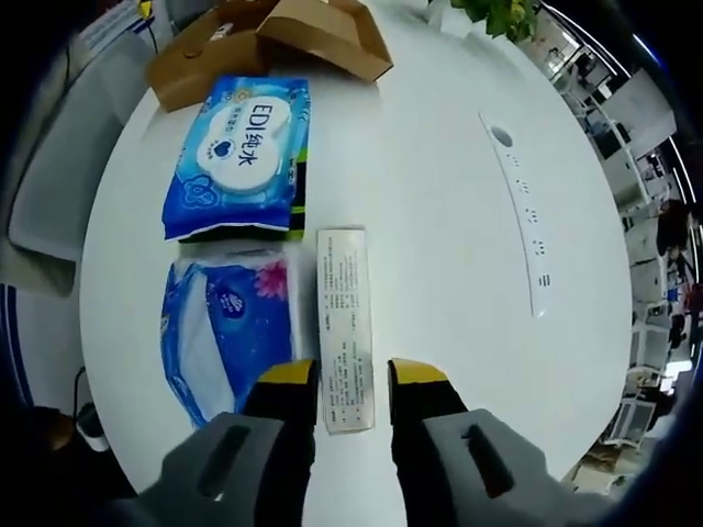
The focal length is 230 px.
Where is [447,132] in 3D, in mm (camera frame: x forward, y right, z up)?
(236, 116, 156)

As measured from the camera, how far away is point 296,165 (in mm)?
159

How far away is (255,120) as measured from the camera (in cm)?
16.2

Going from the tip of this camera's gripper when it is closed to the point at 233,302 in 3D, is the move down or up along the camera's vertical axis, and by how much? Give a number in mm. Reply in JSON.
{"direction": "up", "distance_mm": 31}

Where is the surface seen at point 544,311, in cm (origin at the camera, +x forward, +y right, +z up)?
(20.5, 23.3, -6.3)

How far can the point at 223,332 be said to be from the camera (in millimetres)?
109

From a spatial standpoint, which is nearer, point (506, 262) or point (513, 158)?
point (506, 262)

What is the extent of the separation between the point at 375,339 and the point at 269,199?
132mm

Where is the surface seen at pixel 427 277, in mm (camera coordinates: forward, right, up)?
(194, 65, -16)

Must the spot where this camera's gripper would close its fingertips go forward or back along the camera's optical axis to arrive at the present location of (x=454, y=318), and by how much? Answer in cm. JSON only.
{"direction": "forward", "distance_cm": 6.1}

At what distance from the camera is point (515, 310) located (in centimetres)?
19.9

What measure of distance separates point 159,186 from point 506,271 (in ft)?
1.271

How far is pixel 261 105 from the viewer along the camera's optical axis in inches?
6.59

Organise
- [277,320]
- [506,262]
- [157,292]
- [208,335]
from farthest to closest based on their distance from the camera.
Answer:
[506,262] > [157,292] > [277,320] > [208,335]

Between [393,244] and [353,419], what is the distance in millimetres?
140

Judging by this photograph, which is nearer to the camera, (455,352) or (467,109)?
(455,352)

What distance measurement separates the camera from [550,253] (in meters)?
0.224

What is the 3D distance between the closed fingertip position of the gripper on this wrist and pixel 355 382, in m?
0.022

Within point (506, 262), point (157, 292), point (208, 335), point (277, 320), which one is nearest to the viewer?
point (208, 335)

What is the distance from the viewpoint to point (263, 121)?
0.534ft

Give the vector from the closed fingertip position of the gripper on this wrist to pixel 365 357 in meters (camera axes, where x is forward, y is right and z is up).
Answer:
(-0.014, -0.005, 0.004)

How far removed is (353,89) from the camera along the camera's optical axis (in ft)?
0.765

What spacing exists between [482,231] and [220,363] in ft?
0.820

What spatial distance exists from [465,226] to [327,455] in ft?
0.830

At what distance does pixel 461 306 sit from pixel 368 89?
27.5cm

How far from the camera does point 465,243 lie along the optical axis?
20.6cm
